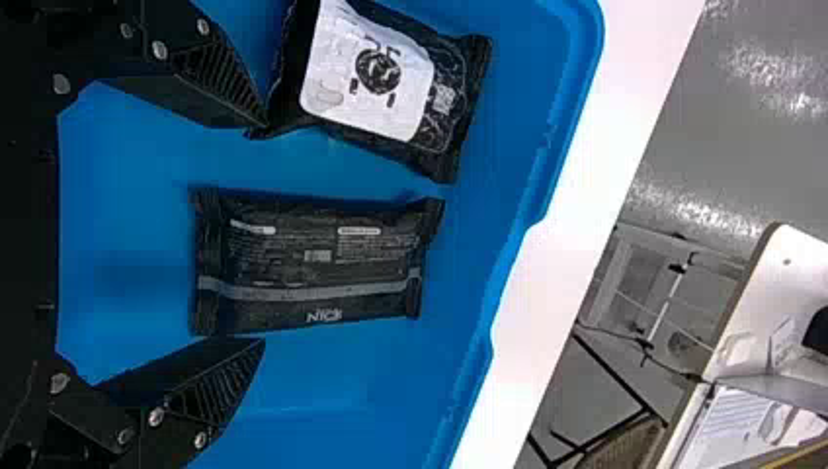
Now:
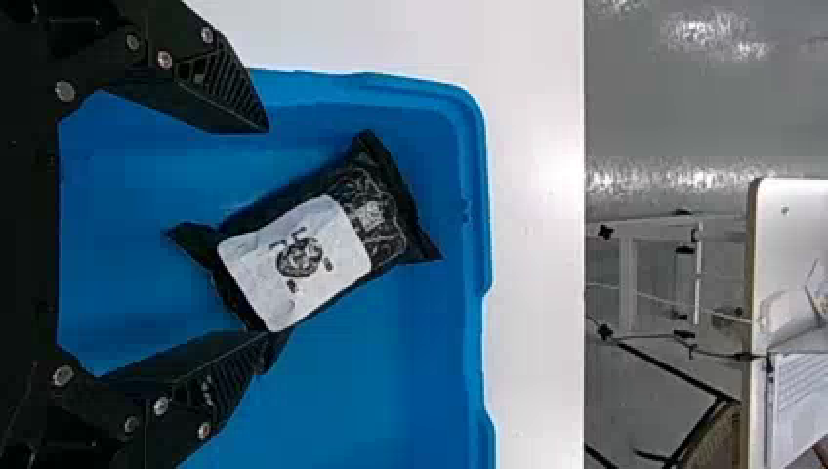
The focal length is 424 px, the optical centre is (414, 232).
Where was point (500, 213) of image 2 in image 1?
hidden
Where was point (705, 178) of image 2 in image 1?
[713, 213]
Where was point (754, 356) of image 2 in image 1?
[702, 381]
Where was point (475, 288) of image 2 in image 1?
[526, 215]
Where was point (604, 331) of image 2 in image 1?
hidden
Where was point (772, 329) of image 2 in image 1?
[728, 362]
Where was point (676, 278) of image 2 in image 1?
[648, 294]
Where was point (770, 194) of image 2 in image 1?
[782, 241]
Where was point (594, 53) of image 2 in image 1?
hidden
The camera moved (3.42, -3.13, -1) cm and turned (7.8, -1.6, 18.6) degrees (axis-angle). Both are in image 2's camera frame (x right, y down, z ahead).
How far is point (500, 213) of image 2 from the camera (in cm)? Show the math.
In image 1: hidden, so can't triangulate
Depth ≈ 35.5 cm
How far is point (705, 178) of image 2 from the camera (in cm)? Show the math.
In image 1: (713, 213)
Lens distortion: small
With the camera's turn undone = (713, 213) rotated by (-7.8, 1.6, -18.6) degrees = (714, 173)
Disparity in x = 714 - 705 = 9 px, too small to triangulate
Depth ≈ 205.8 cm
